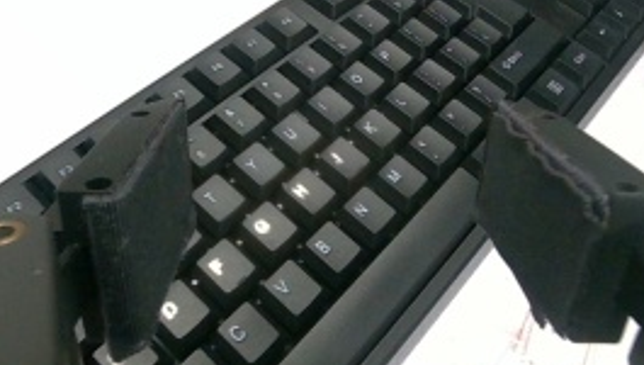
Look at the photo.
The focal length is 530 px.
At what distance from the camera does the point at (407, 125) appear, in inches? 7.8 in
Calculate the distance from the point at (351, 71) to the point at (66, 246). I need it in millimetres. 147 mm
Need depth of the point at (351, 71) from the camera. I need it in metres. 0.206 m
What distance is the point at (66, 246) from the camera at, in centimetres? 7.8 cm
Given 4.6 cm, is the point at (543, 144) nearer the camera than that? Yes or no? No
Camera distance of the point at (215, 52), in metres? 0.201 m
